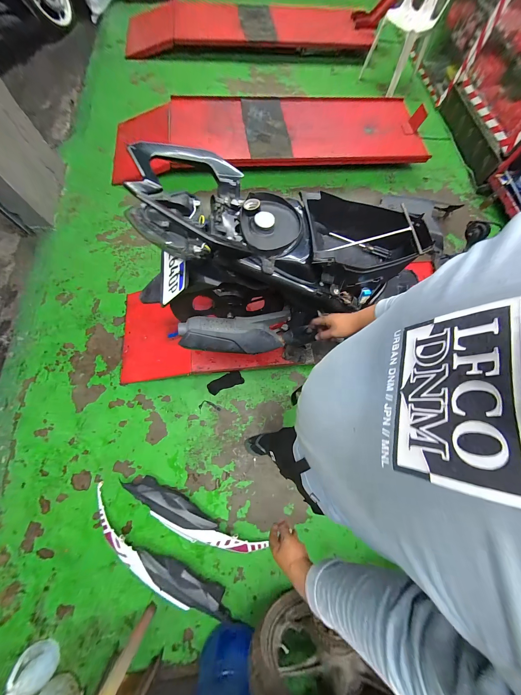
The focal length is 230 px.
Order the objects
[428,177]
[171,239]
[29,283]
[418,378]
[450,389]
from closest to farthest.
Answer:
1. [450,389]
2. [418,378]
3. [171,239]
4. [29,283]
5. [428,177]

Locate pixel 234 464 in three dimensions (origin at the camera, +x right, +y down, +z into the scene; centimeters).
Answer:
(-13.8, 63.1, 126.0)

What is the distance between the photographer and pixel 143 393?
133.6 centimetres

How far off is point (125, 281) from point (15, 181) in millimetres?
860

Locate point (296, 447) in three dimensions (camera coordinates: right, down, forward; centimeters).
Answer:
(8.3, 22.8, 52.8)

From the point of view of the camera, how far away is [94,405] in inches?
51.77

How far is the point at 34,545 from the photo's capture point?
113.1 cm

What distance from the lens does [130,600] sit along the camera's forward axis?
1.098m

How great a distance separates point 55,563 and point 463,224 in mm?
3341

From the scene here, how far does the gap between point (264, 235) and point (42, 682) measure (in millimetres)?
1902

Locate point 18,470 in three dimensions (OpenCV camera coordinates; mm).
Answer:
(-1268, 642, 1221)

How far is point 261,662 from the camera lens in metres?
0.718

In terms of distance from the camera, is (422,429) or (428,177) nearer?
(422,429)

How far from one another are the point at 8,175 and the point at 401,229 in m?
2.198

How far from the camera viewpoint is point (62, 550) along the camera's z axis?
1129mm

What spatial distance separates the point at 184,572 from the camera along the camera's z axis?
1.036m

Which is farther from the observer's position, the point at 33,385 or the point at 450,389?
the point at 33,385

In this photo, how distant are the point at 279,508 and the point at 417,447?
50.46 inches

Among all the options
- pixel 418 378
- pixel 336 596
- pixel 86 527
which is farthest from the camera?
pixel 86 527

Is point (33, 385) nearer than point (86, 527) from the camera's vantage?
No

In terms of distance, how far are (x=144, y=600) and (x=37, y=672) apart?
41.4 cm

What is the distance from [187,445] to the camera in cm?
127.4

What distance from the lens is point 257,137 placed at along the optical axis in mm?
1850
